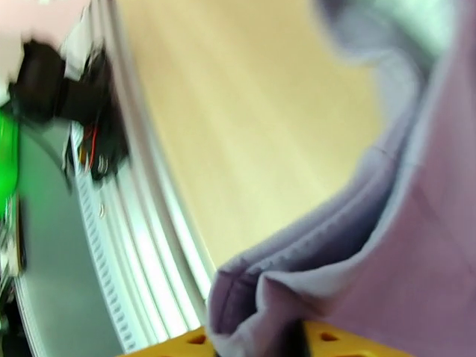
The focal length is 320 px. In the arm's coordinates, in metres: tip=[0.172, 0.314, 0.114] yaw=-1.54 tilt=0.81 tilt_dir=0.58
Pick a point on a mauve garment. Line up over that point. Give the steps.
Mauve garment: at (444, 284)
Where the gripper would land: (347, 284)
Error right in the image ≈ 0.058 m
Error up in the image ≈ 0.005 m
Image right, in the arm's axes = (cos(yaw), sin(yaw)) = (cos(-1.54), sin(-1.54)) = (0.031, -1.000)
Image up, in the arm's axes = (-sin(yaw), cos(yaw)) = (1.000, 0.031)
Move = error right * image right + error up * image up = 0.058 * (0.031, -1.000) + 0.005 * (1.000, 0.031) = (0.007, -0.058) m
Target = tip + move = (0.172, 0.314) + (0.007, -0.058) = (0.179, 0.256) m
Distance to move = sqrt(0.007^2 + (-0.058)^2) = 0.058 m
Lined up to begin with (within 0.02 m)? 0.058 >= 0.02, so no
